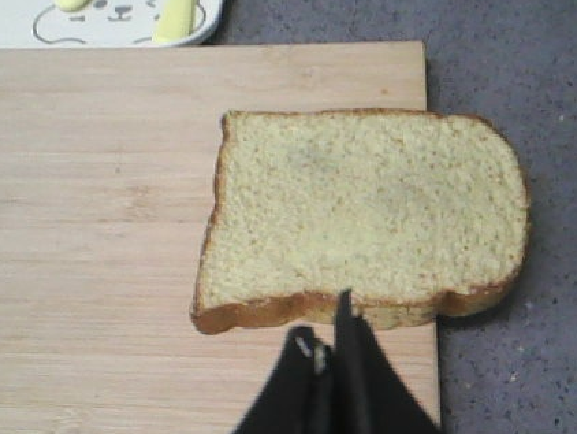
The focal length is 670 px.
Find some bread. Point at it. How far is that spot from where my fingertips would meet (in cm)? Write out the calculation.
Where the fingertips would meet: at (335, 375), depth ≈ 11.7 cm
Bread: at (399, 207), depth ≈ 29.4 cm
Ahead = object depth - fingertip depth = 29.4 - 11.7 = 17.7 cm
Right of the fingertips ≈ 3.3 cm
Down from the fingertips ≈ -2.5 cm
Distance = sqrt(ahead^2 + right^2 + down^2) = sqrt(17.7^2 + 3.3^2 + (-2.5)^2) = 18.2 cm
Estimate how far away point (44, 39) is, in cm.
43.8
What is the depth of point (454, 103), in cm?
37.7
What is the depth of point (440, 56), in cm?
40.2
